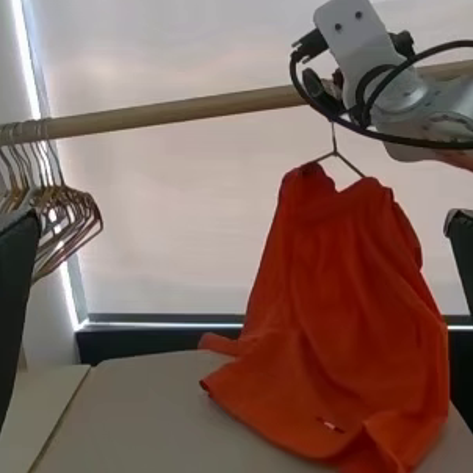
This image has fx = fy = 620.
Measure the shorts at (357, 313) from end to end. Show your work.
Actual span: about 25.0 cm
Opposite edges: (287, 452), (406, 217)
Span in the image = sqrt((406 - 287)^2 + (452 - 217)^2) = 263 px
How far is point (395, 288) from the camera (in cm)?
61.8
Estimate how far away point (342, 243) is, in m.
0.663
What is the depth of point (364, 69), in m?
0.479
